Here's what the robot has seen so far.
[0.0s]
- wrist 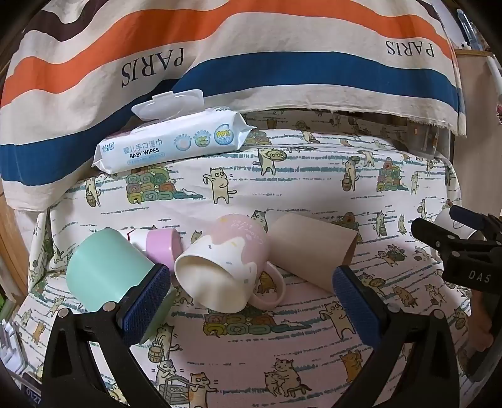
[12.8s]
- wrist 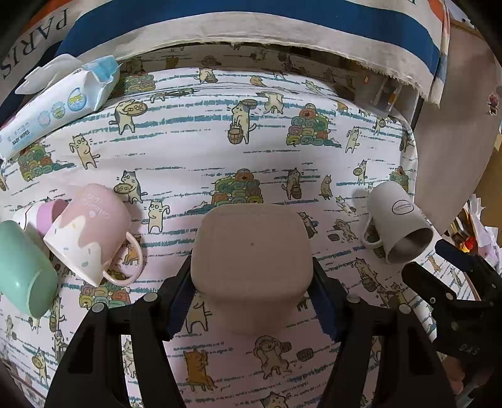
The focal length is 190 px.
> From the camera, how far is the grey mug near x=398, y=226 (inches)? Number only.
7.6
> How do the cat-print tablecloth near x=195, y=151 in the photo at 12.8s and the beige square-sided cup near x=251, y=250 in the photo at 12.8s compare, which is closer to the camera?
beige square-sided cup
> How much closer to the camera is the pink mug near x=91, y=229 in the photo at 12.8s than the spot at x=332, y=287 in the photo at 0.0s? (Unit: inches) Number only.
2.4
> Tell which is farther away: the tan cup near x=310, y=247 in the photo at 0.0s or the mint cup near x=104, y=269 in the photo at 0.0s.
tan cup
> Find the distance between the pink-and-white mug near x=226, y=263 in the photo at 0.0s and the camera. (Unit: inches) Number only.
6.2
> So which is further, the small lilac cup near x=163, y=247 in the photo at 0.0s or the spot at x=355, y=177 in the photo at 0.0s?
spot at x=355, y=177 in the photo at 0.0s
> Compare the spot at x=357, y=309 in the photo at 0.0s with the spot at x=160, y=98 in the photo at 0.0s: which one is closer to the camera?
spot at x=357, y=309 in the photo at 0.0s
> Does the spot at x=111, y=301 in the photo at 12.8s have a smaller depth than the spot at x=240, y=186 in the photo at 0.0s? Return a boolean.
true
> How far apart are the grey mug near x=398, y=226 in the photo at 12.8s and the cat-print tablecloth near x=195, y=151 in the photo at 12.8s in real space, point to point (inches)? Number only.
10.7
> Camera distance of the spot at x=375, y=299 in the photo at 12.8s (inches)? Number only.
7.0
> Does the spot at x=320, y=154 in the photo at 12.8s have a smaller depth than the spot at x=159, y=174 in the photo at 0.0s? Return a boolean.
false
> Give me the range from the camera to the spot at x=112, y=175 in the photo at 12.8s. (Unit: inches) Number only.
7.8
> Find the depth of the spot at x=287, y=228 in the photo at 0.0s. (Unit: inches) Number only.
9.1
